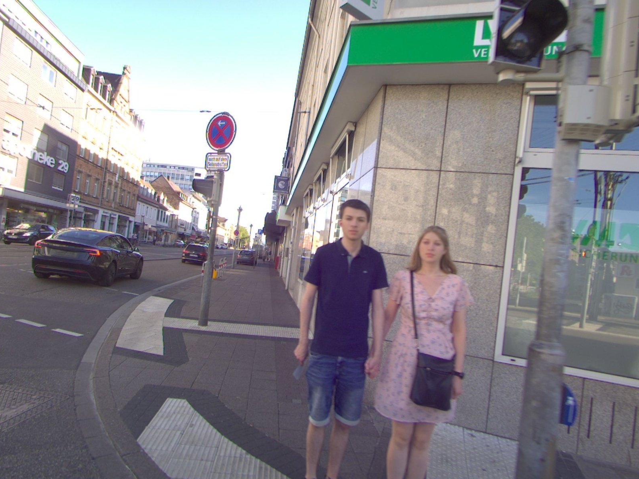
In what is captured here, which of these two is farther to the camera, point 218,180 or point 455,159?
point 218,180

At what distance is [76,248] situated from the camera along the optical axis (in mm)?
9354

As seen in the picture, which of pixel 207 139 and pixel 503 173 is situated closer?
pixel 503 173

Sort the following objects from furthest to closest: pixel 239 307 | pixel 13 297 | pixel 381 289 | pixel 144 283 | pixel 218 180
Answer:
1. pixel 144 283
2. pixel 239 307
3. pixel 13 297
4. pixel 218 180
5. pixel 381 289

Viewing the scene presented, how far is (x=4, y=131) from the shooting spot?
31097 millimetres

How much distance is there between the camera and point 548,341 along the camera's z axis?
3.68 m

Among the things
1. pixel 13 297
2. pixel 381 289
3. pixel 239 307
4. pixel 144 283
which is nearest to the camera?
pixel 381 289

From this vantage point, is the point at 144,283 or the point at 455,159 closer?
the point at 455,159

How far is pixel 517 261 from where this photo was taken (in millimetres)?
3783

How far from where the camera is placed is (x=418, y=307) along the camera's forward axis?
2252 millimetres

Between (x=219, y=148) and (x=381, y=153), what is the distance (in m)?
3.76

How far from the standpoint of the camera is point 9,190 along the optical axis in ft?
98.3

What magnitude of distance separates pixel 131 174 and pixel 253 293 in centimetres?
5453

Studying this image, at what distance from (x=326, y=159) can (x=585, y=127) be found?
19.6 ft

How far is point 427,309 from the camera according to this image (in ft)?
7.44

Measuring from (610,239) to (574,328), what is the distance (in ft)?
7.43

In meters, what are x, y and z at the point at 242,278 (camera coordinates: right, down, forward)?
(-4.23, 2.05, 21.43)

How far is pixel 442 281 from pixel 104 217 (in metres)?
58.3

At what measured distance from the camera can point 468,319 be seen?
231 cm

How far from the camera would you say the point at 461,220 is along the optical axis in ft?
12.9

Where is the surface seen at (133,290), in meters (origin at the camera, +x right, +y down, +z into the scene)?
(-5.23, 1.39, 10.88)

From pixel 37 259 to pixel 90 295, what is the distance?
144cm

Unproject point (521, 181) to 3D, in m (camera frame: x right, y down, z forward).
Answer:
(1.93, -0.53, 3.85)
